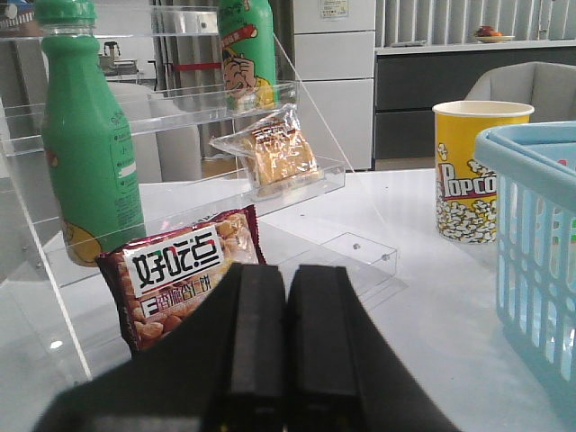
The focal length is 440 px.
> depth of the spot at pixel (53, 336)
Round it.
44 cm
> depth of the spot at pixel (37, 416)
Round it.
34 cm
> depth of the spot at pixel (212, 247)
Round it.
38 cm
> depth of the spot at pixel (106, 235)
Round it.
36 cm
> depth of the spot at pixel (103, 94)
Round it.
35 cm
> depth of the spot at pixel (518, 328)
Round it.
38 cm
